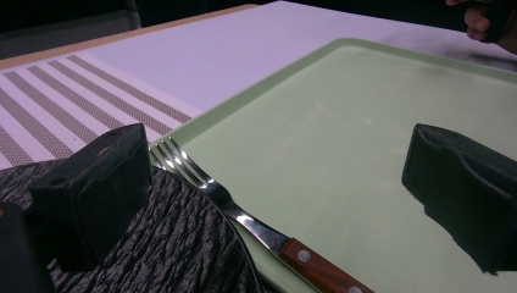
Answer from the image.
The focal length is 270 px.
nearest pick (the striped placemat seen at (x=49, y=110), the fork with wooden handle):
fork with wooden handle
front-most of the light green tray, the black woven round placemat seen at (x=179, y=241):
black woven round placemat
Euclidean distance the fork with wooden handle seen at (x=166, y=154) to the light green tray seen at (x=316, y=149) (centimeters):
11.3
